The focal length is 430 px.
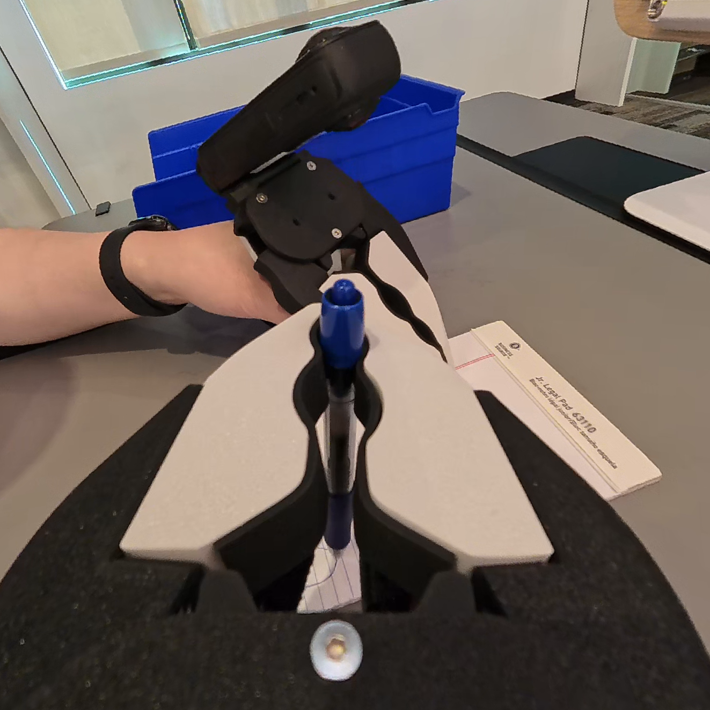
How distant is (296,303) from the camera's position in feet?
0.697

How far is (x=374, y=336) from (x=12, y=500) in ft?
0.842

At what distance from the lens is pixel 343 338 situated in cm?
10.3

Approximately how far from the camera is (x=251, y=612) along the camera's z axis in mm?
55

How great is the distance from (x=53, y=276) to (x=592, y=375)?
14.04 inches

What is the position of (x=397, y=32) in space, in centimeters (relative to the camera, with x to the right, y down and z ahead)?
(25.0, -188.8, 250.4)

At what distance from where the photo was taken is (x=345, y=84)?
0.153 metres

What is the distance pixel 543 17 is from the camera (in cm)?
271.9

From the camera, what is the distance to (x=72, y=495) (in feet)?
0.223

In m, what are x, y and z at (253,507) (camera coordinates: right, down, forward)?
(-0.016, 0.024, 0.068)

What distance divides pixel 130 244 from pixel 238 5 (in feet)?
8.951

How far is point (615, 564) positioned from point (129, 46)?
9.757 feet

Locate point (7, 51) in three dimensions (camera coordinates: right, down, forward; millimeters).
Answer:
(-1694, -1488, 2029)

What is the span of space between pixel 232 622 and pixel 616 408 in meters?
0.231

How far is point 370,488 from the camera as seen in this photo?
0.072m

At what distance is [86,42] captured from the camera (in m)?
2.145

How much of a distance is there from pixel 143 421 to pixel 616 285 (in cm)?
32.9

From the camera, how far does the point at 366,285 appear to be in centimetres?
23.1
